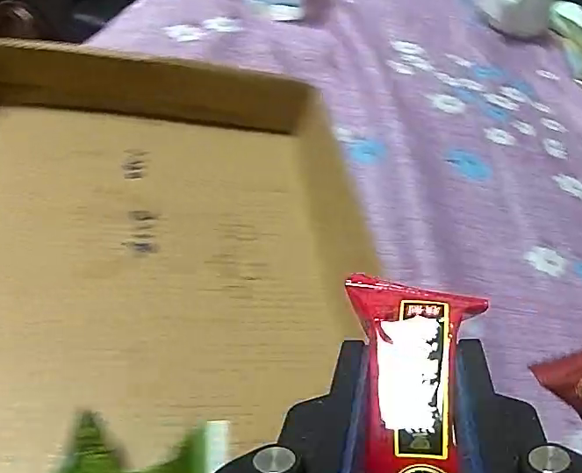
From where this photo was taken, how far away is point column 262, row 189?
Relative to the camera, point column 262, row 189 sits at a depth of 289 mm.

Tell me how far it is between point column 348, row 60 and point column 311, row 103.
Between point column 348, row 60 and point column 311, row 103, the distance is 108 mm.

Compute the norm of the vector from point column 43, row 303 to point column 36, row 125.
The estimated distance from point column 36, row 125 to point column 43, row 303 is 116 mm.

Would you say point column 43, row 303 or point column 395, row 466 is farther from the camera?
When point column 43, row 303 and point column 395, row 466 are compared by camera distance, the farther is point column 43, row 303.

